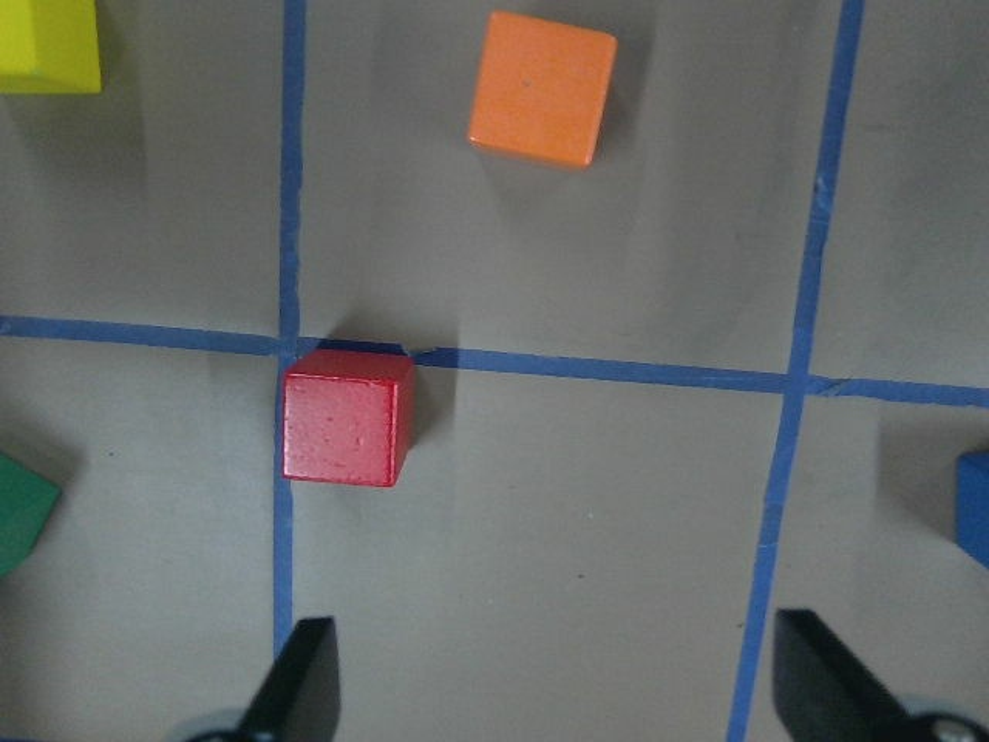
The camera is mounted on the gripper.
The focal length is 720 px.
Operator: how much do we translate the arm in the plane perpendicular to the gripper's axis to target the red block seen at (348,401)
[inches] Digits only. Use signs: + is right and up.
Robot: (-2.9, 1.2)
Operator: How far must I translate sideways so my jaws align with the blue block seen at (966,537) (inches)? Digits only. Use signs: + is right.
Robot: 8.5
Operator: From the fingertips, how far forward (along the gripper axis) is the red block seen at (348,401) (inches)? Digits only.
Robot: 5.6
